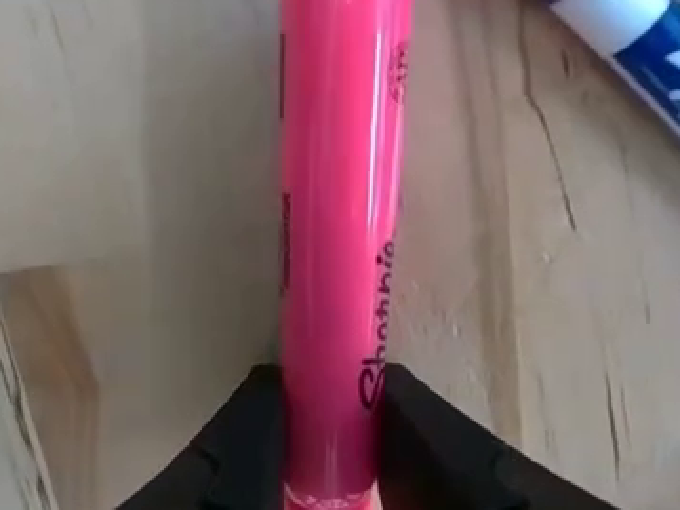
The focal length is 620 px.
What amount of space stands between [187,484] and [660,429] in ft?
0.260

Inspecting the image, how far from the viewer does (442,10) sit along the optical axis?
0.084 m

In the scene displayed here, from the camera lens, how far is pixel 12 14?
0.077 m

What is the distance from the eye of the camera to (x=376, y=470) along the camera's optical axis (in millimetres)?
91

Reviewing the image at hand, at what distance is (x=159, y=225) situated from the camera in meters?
0.086

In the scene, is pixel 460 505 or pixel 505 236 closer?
pixel 460 505

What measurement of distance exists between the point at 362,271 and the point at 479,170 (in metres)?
0.023

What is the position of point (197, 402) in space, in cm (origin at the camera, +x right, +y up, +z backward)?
(-2.2, -2.3, -9.4)

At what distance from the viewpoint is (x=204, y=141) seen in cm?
8.4

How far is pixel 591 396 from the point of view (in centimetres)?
10.1

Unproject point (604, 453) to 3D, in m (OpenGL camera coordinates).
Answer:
(0.043, -0.033, -0.104)

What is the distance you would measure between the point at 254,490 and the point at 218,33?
0.187 feet

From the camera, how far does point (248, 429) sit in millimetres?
77

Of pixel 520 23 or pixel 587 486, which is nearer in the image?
pixel 520 23

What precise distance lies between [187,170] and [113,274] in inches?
0.75

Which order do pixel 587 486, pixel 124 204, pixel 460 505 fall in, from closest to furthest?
1. pixel 460 505
2. pixel 124 204
3. pixel 587 486

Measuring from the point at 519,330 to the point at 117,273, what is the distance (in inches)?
2.39

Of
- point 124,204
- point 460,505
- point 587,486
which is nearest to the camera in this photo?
point 460,505

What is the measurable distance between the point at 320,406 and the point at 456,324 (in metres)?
0.025

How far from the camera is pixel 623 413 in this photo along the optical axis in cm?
10.3

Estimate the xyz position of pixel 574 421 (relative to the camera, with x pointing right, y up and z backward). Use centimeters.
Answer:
(3.7, -2.7, -10.2)

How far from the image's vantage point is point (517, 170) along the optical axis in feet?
0.297
